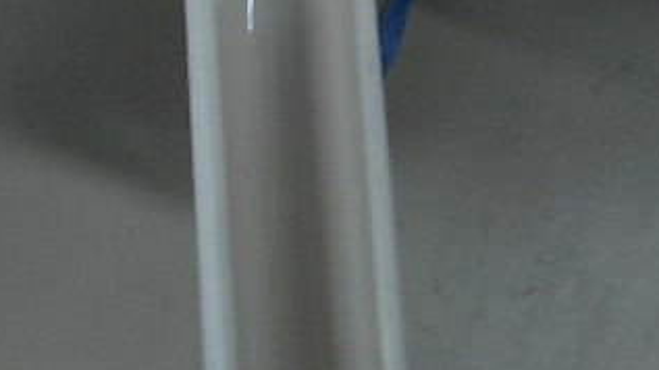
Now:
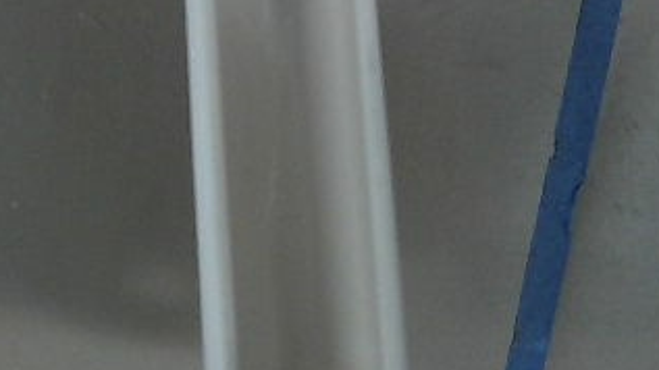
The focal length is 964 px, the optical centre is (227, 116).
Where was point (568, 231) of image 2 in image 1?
hidden
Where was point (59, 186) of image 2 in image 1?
out of view
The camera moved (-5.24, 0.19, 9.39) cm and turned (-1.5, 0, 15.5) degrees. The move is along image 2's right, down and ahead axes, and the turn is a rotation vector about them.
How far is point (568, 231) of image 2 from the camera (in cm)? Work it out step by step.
Same point in image 1: hidden, so can't triangulate
Estimated depth ≈ 24.5 cm
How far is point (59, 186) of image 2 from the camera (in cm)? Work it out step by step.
Same point in image 1: out of view, so can't triangulate
Estimated depth ≈ 24.1 cm
